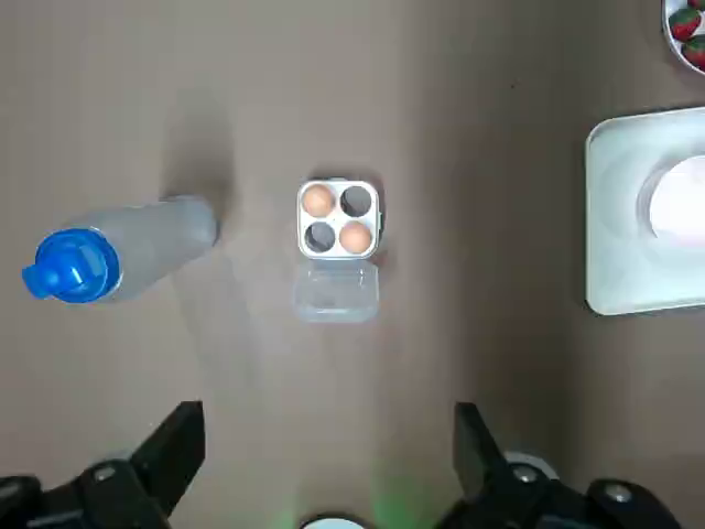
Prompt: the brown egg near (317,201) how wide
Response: Maybe 0.040 meters.

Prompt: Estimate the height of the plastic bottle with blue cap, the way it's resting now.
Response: I'd say 0.257 meters.

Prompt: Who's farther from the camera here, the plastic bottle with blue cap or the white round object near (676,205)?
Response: The white round object is deeper.

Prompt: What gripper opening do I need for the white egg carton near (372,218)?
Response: roughly 0.109 meters

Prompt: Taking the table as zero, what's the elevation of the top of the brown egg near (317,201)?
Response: Its top is 0.036 meters up.

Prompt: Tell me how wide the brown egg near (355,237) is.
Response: I'd put it at 0.041 meters.

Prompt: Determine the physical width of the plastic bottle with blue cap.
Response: Best guess: 0.085 meters.

